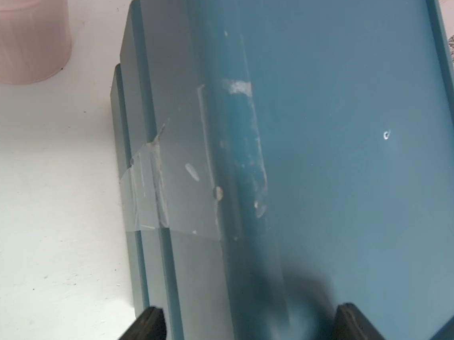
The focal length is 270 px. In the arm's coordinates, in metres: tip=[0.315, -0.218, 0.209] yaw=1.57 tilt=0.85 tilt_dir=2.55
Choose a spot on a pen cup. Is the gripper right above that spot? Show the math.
Pen cup: at (2, 29)
Going straight down, the gripper lands at: (251, 317)
Offset right in the picture ≈ -0.110 m
Offset up in the picture ≈ 0.147 m
Picture right, in the arm's axes = (cos(yaw), sin(yaw)) = (cos(1.57), sin(1.57)) = (0.001, 1.000)
Picture up, in the arm's axes = (-sin(yaw), cos(yaw)) = (-1.000, 0.001)
Move = offset right × picture right + offset up × picture up = -0.110 × (0.001, 1.000) + 0.147 × (-1.000, 0.001) = (-0.147, -0.110) m
Goal = tip + move = (0.315, -0.218) + (-0.147, -0.110) = (0.168, -0.328) m
Length of the move = √((-0.147)² + (-0.110)²) = 0.184 m
Lined up (within 0.02 m)? 0.184 ≥ 0.02, so no
